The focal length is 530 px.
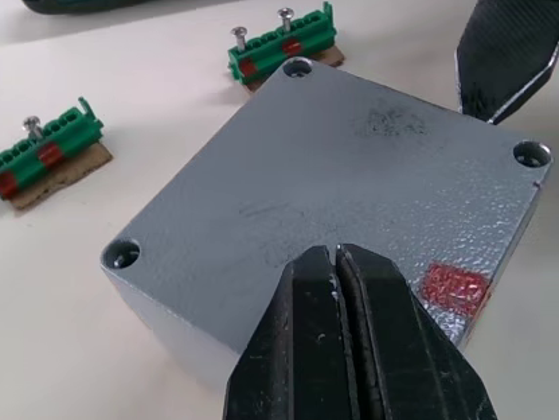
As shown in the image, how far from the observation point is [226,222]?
0.384ft

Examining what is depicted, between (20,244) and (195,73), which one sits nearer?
(20,244)

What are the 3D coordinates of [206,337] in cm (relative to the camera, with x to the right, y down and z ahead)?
(-1.5, 2.5, 10.5)

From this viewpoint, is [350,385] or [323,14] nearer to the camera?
[350,385]

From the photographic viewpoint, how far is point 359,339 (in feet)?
0.227

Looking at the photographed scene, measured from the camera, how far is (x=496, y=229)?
11.1cm

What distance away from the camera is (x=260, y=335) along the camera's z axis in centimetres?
7.2

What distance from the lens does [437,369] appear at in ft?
0.211

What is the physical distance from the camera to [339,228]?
0.114 m

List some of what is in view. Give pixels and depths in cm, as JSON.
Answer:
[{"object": "lid", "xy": [350, 168], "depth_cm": 12.4}]

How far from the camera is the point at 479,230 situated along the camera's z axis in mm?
111

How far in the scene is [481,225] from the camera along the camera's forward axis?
0.112 meters

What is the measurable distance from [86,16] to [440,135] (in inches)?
8.71

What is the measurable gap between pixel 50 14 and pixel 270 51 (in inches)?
5.15

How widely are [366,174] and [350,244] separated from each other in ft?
0.080

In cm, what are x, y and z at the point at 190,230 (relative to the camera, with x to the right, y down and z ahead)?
(-2.0, 0.5, 11.7)

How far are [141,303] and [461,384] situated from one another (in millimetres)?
74

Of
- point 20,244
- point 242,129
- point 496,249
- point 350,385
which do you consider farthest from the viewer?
point 20,244
